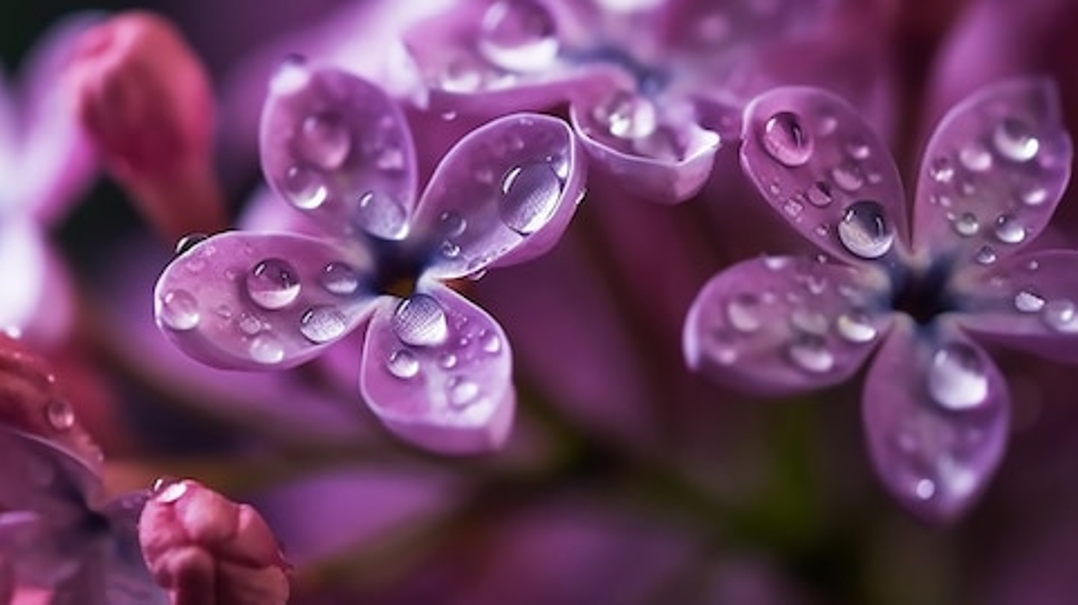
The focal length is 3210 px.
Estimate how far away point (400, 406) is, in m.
0.098
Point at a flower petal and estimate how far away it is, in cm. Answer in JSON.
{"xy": [263, 299], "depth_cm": 10.2}
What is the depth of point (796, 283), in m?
0.100
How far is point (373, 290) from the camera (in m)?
0.103
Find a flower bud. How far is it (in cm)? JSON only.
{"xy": [151, 119], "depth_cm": 11.4}
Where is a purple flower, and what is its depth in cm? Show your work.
Pixel: (382, 256)
Opposite edges: (158, 301), (570, 216)
Span in the image = √((570 − 158)² + (301 − 216)²) = 421 px
Physical span ≈ 1.3 cm
Distance from the camera = focal length × physical span / span in the image = 3210 × 1.3 / 421 = 9.9 cm
